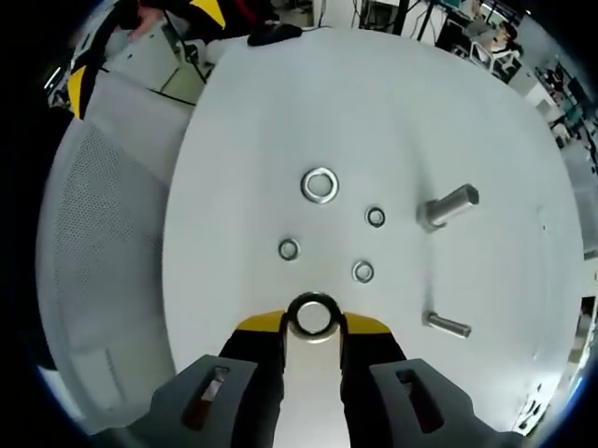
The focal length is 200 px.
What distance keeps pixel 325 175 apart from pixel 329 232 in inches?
2.11

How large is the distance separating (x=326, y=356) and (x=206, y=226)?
16.2cm

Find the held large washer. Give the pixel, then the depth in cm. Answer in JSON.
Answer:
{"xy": [315, 297], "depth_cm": 12.6}

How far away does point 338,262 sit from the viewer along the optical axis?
0.532 feet

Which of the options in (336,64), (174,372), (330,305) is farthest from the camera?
(336,64)

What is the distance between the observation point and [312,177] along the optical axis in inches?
7.04

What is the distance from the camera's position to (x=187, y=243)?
0.564 feet

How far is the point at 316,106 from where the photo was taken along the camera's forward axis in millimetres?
199

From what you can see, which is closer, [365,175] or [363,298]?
[363,298]

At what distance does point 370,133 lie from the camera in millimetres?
188

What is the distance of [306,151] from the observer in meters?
0.18

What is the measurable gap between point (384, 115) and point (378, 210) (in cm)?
12.3

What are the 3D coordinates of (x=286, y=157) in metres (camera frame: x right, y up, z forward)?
(-0.020, 0.070, 0.185)

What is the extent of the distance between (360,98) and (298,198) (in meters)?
0.15

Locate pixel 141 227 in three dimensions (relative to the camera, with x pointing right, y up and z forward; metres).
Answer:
(-0.197, 0.001, 0.177)

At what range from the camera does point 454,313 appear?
0.474 feet

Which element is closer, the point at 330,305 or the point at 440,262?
the point at 330,305

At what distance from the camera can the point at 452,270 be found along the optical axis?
6.07 inches

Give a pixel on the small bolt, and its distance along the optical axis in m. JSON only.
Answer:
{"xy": [449, 325], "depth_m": 0.111}
